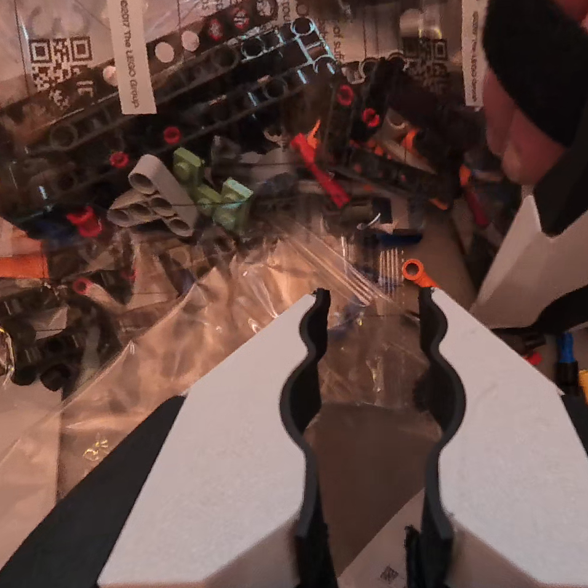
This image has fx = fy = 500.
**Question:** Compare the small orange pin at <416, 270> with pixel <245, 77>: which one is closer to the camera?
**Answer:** pixel <245, 77>

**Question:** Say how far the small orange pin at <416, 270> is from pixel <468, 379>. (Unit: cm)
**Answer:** 9.0 cm

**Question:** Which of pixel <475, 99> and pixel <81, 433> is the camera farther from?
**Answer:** pixel <81, 433>

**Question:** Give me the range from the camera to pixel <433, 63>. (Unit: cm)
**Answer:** 15.0 cm

